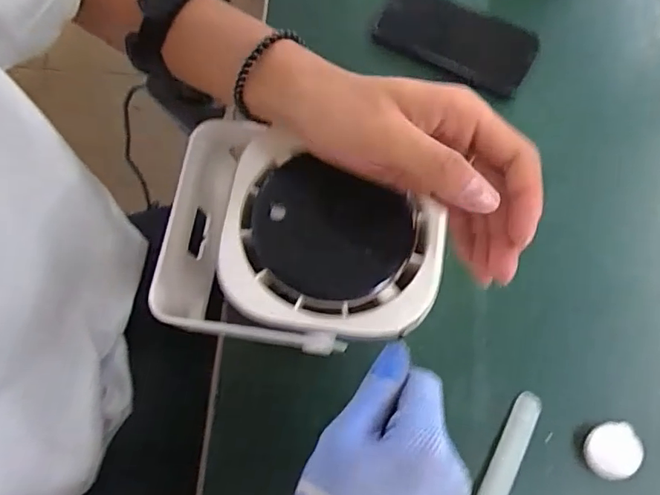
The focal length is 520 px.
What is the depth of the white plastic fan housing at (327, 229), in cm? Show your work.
Opposite edges: (170, 210), (441, 280)
Actual size ≈ 20.0 cm
Size in pixels = √((441 - 170)² + (280 - 210)²) = 280 px
Distance from the camera = focal length × actual size / size in pixels = 520 × 20.0 / 280 = 37.1 cm
